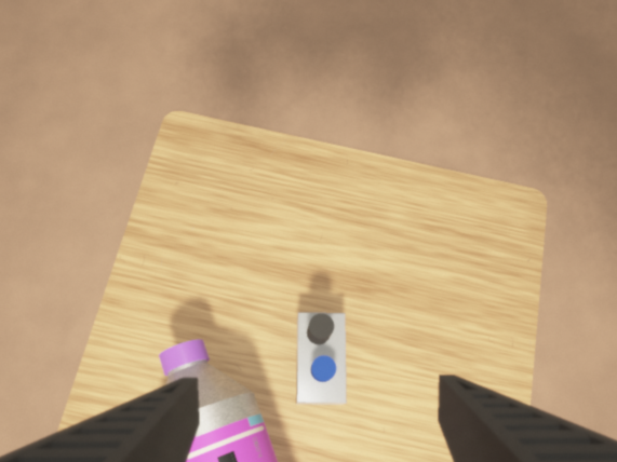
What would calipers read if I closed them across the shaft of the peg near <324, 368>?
Around 1.7 centimeters
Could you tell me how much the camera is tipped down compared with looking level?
Around 69°
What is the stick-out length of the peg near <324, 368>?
Around 1.1 centimeters
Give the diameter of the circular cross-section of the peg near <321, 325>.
Around 1.7 centimeters
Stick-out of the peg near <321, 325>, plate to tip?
Around 2.6 centimeters
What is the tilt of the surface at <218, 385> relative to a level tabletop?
Around 52°
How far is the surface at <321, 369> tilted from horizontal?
Around 0°
